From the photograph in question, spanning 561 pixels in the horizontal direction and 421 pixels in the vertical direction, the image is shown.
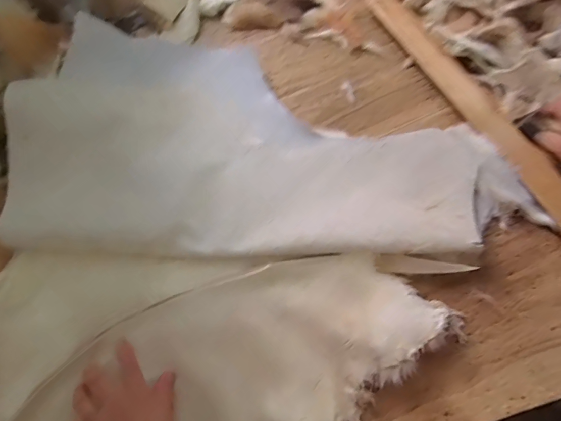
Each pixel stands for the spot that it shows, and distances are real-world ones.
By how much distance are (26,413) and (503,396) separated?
0.53 meters

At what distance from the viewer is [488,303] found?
0.45 metres

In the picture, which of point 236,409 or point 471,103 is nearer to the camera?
point 236,409

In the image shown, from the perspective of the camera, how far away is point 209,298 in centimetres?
43.3

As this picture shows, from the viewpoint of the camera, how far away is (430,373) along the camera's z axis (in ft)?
1.36

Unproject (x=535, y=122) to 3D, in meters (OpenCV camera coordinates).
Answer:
(0.359, -0.123, 0.569)

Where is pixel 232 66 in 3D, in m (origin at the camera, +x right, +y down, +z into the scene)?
(-0.076, -0.215, 0.554)

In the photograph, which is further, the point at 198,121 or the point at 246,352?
the point at 198,121

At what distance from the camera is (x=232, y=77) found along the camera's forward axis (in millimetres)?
551

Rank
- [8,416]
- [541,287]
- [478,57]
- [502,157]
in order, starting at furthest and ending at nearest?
[478,57] > [502,157] > [541,287] > [8,416]

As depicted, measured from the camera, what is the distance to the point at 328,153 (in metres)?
0.52

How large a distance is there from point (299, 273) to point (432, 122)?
31.1cm

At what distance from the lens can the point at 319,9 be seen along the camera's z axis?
64.2 centimetres

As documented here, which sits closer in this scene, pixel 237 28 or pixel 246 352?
pixel 246 352

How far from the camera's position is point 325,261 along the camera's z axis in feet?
1.47

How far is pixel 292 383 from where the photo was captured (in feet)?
1.30

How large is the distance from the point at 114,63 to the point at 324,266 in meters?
0.44

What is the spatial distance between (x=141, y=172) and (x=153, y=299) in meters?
0.17

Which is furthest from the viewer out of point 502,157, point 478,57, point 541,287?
point 478,57

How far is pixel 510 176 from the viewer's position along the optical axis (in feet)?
1.69

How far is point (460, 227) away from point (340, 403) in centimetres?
25.3

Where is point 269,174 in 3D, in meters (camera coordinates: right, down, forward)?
(-0.018, -0.049, 0.514)

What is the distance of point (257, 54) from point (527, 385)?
59.1 centimetres
